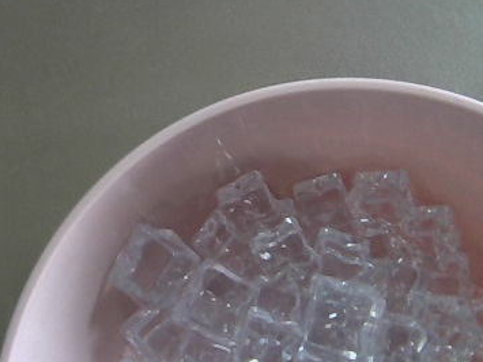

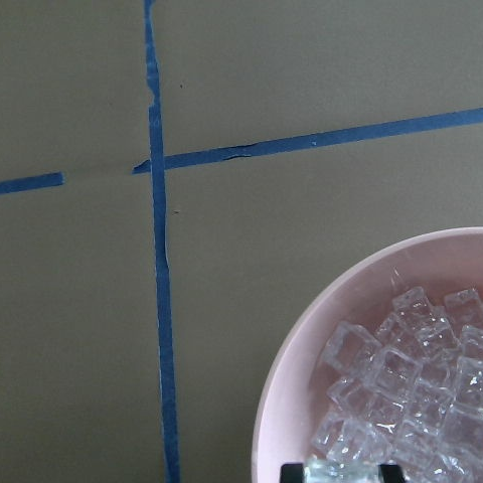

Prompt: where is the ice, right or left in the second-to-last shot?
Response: left

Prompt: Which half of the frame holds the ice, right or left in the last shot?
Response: right

